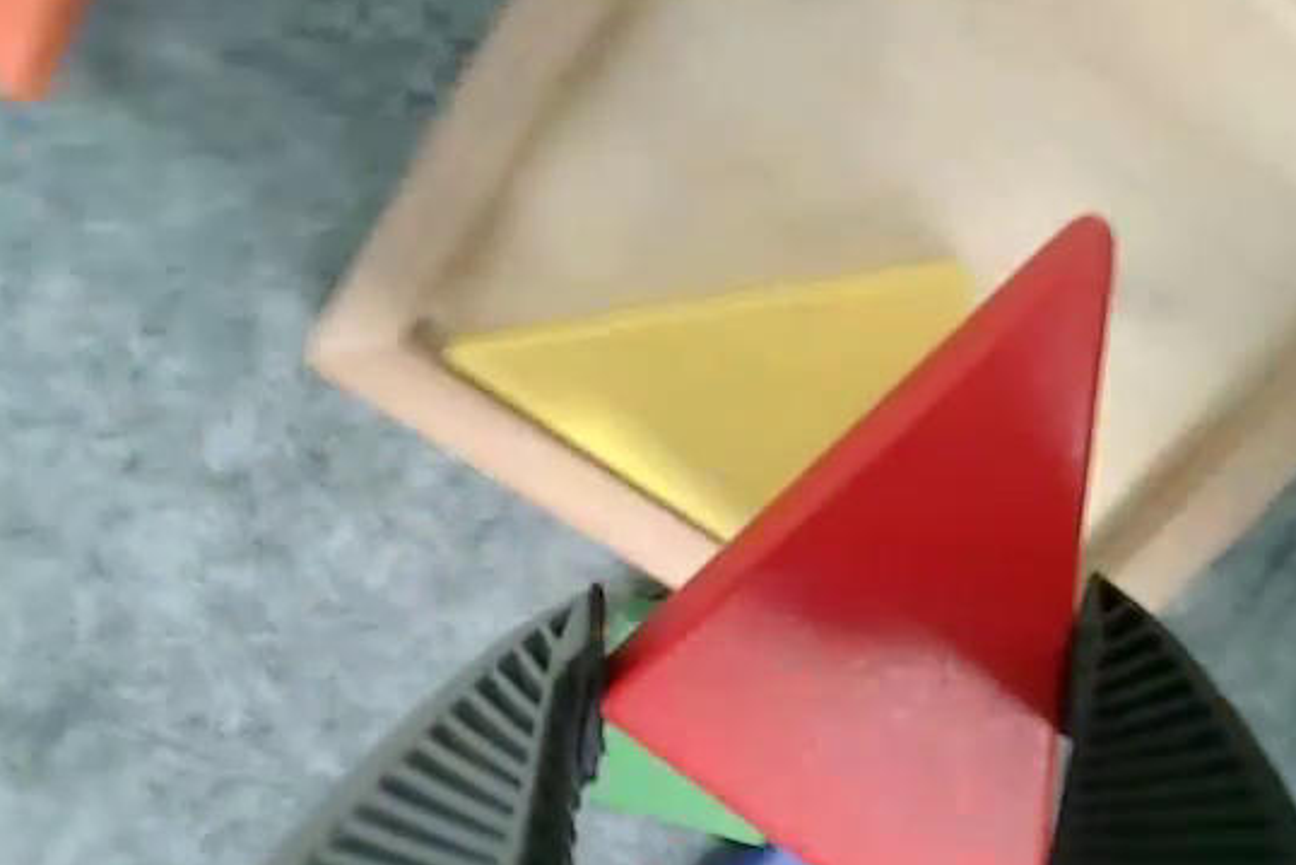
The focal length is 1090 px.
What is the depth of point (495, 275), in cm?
14.7
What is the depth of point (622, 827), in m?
0.20
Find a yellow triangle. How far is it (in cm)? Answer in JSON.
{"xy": [707, 401], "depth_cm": 15.0}
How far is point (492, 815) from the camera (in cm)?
9.1
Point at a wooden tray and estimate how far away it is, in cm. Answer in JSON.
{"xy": [728, 87], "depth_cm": 13.9}
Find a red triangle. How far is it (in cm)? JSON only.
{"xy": [851, 678], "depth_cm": 11.9}
